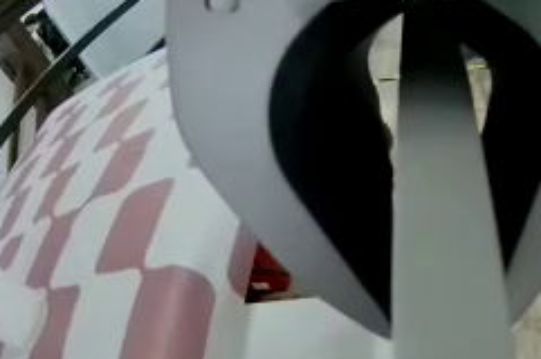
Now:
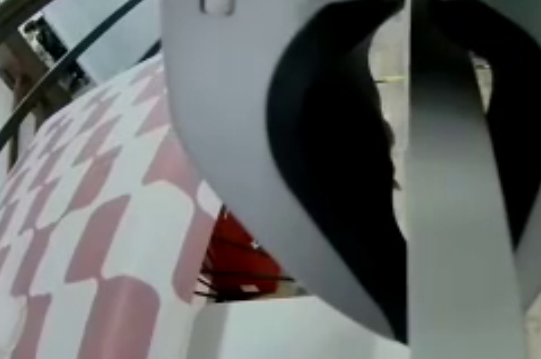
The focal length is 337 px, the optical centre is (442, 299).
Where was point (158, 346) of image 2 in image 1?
[213, 344]
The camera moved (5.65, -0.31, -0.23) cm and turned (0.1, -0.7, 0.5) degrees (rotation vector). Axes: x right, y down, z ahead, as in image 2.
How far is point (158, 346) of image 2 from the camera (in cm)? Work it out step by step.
In image 1: (213, 344)
Lens distortion: too large to triangulate
Depth ≈ 19.7 cm
